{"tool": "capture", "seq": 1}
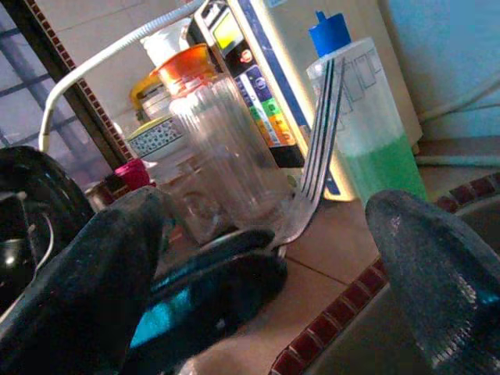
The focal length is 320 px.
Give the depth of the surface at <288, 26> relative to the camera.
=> 0.302 m
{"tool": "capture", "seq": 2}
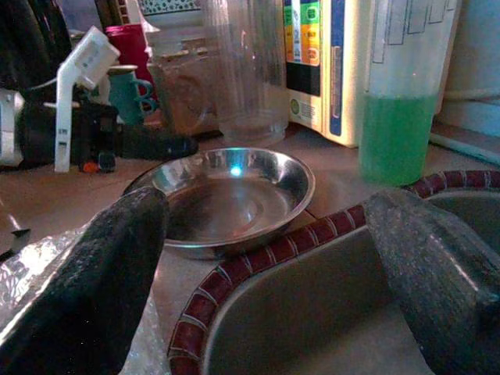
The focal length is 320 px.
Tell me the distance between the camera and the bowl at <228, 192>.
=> 0.316 m
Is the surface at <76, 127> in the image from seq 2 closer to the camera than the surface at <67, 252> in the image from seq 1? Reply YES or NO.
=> NO
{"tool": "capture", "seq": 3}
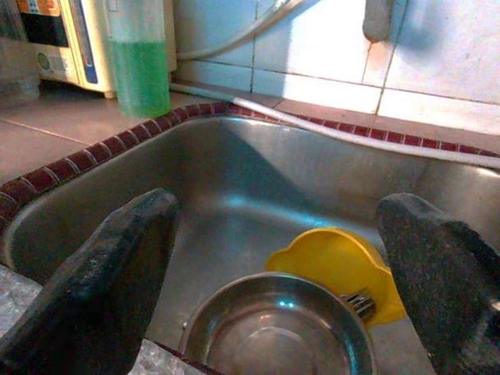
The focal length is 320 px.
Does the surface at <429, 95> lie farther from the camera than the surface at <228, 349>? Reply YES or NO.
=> YES
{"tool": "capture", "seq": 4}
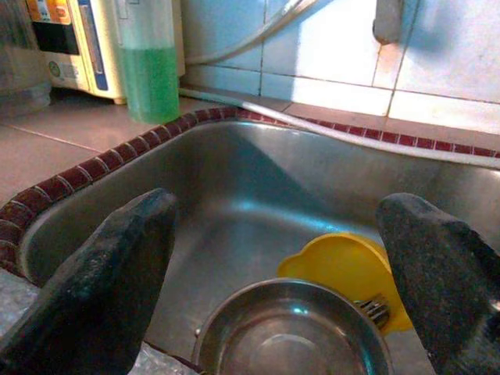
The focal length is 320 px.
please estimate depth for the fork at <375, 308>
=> 0.311 m
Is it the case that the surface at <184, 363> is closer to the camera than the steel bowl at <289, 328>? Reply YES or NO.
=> YES
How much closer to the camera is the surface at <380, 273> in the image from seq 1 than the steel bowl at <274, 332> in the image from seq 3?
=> 0.049 m
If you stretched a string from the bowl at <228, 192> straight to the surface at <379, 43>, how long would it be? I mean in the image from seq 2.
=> 0.188 m
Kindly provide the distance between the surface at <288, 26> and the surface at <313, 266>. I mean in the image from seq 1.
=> 0.239 m
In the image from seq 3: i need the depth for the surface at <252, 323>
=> 0.329 m
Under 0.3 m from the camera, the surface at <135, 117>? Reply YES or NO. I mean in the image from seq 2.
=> NO
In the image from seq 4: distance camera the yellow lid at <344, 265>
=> 0.329 m
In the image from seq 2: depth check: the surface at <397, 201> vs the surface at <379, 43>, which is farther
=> The surface at <379, 43>
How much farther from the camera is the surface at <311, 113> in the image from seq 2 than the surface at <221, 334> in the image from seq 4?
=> 0.070 m
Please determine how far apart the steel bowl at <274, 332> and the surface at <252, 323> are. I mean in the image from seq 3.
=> 0.024 m
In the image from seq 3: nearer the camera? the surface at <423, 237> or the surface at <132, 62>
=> The surface at <423, 237>
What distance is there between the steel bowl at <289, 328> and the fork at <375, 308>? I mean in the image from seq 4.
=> 0.089 m
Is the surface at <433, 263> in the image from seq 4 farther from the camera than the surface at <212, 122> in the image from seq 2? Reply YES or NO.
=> NO
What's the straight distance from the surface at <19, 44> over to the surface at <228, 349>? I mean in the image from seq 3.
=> 0.425 m
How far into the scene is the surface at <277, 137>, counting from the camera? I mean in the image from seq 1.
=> 0.400 m
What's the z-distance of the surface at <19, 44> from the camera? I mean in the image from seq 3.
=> 0.375 m
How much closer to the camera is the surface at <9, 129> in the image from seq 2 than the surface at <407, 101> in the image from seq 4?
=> 0.176 m
